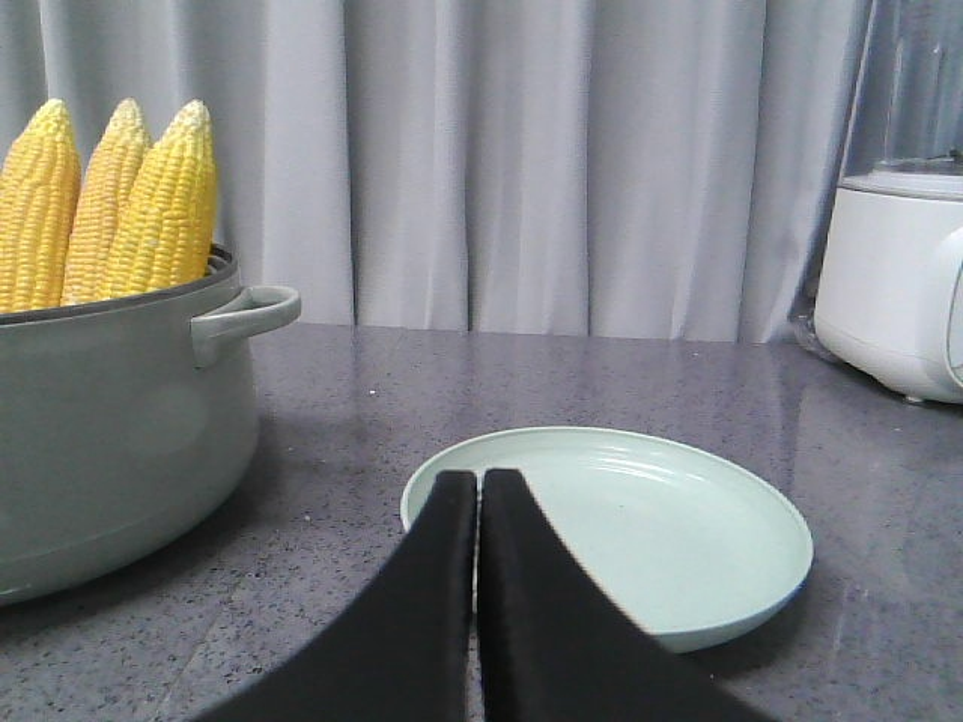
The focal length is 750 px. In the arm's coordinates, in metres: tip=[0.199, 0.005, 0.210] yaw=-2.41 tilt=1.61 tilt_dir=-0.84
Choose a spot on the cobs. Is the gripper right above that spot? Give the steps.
Cobs: at (112, 205)
Where the gripper would land: below the image
Gap right in the image ≈ -0.209 m
Gap up in the image ≈ 0.331 m
Image right, in the arm's axes = (cos(yaw), sin(yaw)) = (cos(-2.41), sin(-2.41)) = (-0.744, -0.668)
Image up, in the arm's axes = (-sin(yaw), cos(yaw)) = (0.668, -0.744)
Move = gap right × image right + gap up × image up = -0.209 × (-0.744, -0.668) + 0.331 × (0.668, -0.744) = (0.377, -0.107) m
Target = tip + move = (0.199, 0.005) + (0.377, -0.107) = (0.576, -0.102) m
Distance to move = √(0.377² + (-0.107)²) = 0.392 m
Lined up (within 0.02 m)? 0.392 ≥ 0.02, so no
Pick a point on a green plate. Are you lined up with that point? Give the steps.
Green plate: at (677, 536)
Where the gripper would land: below the image
Gap right in the image ≈ 0.106 m
Gap up in the image ≈ 0.229 m
Image right, in the arm's axes = (cos(yaw), sin(yaw)) = (cos(-2.41), sin(-2.41)) = (-0.744, -0.668)
Image up, in the arm's axes = (-sin(yaw), cos(yaw)) = (0.668, -0.744)
Move = gap right × image right + gap up × image up = 0.106 × (-0.744, -0.668) + 0.229 × (0.668, -0.744) = (0.074, -0.241) m
Target = tip + move = (0.199, 0.005) + (0.074, -0.241) = (0.273, -0.236) m
Distance to move = √(0.074² + (-0.241)²) = 0.252 m
Lined up (within 0.02 m)? 0.252 ≥ 0.02, so no
